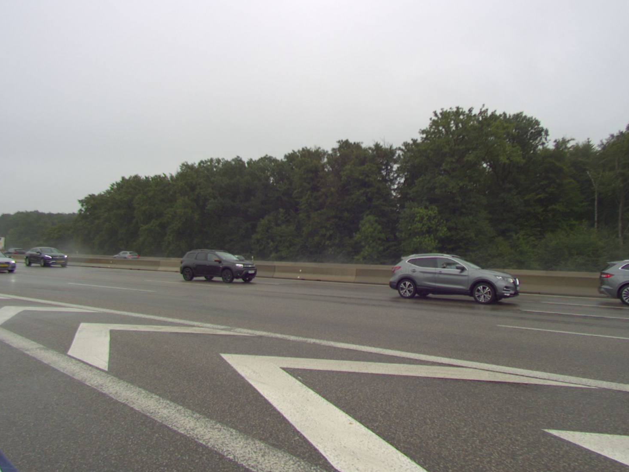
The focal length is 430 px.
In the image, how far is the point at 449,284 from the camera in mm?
14222

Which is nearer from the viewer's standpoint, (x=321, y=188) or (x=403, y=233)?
(x=403, y=233)

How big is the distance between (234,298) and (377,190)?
206ft

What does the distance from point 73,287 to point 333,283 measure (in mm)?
12993

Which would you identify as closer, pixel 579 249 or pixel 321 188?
pixel 579 249

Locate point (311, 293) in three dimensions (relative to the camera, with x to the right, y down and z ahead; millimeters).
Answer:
(-88, 2237, 17284)

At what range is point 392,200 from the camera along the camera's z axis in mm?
73668

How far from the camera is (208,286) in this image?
19.7m

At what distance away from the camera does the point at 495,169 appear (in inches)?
3058

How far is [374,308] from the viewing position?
11848 millimetres

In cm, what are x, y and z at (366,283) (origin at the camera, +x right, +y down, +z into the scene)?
(287, 254, 2370)

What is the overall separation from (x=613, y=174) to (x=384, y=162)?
120 ft

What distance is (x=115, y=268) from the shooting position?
1492 inches

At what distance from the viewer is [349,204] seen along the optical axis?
73.6m

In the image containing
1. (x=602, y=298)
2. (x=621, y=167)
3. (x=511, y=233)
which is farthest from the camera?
(x=511, y=233)

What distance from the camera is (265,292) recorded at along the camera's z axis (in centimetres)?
1690

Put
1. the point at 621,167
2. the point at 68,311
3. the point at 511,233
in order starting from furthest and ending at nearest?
1. the point at 511,233
2. the point at 621,167
3. the point at 68,311

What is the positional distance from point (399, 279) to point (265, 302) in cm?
503

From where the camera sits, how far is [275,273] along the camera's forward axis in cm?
2767

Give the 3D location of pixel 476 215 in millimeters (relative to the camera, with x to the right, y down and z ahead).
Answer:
(24798, -2975, 64997)

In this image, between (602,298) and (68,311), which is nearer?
(68,311)

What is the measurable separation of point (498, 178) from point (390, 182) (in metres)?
20.3

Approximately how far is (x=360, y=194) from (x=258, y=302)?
2345 inches
